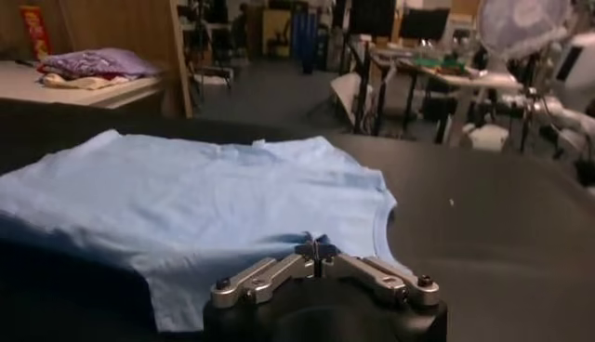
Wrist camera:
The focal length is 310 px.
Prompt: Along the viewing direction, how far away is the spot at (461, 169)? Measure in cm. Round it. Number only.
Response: 56

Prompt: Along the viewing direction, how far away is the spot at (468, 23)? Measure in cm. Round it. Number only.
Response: 479

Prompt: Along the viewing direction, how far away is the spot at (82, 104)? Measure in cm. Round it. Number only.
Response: 84

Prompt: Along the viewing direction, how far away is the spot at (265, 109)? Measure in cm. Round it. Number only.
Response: 359

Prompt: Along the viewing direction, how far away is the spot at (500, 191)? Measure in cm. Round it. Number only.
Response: 49

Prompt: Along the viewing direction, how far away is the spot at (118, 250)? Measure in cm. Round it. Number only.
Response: 29

